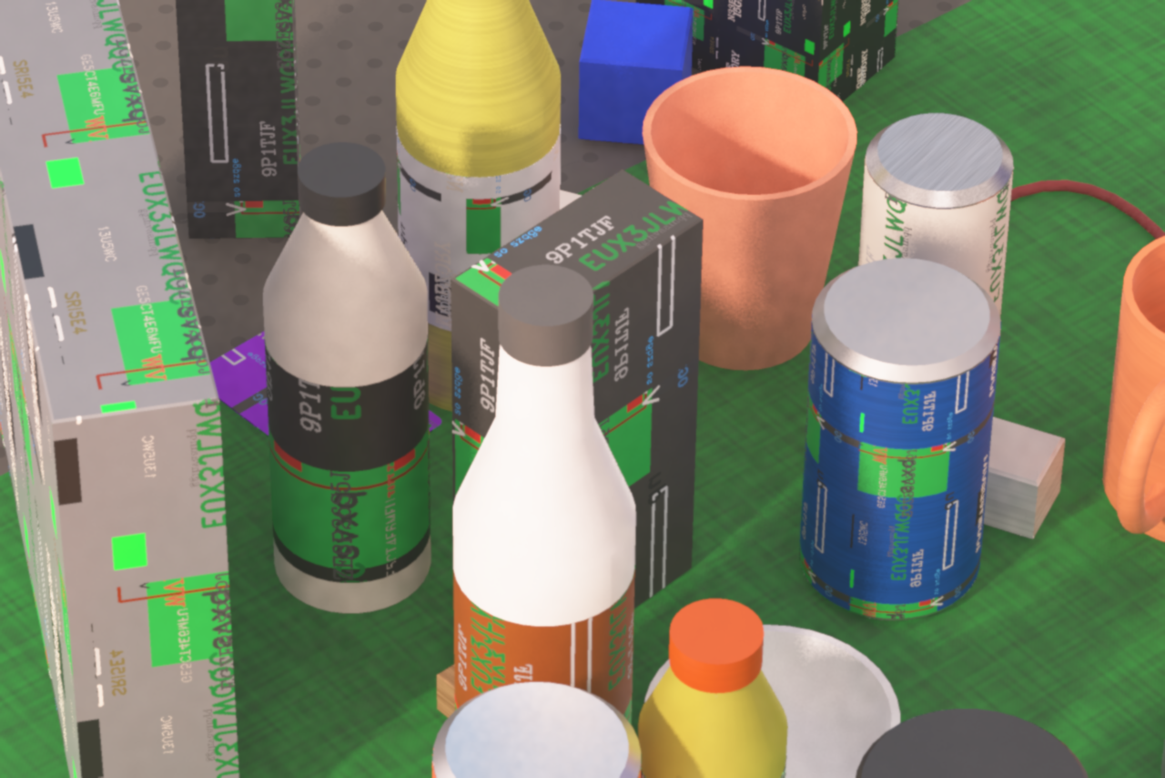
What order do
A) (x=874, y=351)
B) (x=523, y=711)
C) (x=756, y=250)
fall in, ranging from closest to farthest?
(x=523, y=711), (x=874, y=351), (x=756, y=250)

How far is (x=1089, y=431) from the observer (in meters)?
1.836

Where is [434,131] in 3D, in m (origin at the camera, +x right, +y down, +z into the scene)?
(-0.053, -0.093, 1.755)

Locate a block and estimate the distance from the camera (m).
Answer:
(630,66), 1.937 m

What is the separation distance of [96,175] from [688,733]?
0.895 feet

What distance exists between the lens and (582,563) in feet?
5.170

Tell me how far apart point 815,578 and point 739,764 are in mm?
205

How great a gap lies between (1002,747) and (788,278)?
30.7 centimetres

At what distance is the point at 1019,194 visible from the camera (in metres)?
1.938

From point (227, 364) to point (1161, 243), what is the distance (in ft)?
1.179

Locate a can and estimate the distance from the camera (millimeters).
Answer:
(897, 437), 1695 millimeters

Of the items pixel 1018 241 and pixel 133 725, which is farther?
pixel 1018 241

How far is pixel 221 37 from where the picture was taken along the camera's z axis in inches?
73.00

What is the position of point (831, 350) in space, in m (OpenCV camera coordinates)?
(0.086, -0.013, 1.688)

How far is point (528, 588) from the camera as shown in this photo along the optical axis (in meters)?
1.579

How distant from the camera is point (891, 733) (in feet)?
5.165

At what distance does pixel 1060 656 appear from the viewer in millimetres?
1745

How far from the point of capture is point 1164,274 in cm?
178.6

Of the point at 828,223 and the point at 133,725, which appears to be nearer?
the point at 133,725
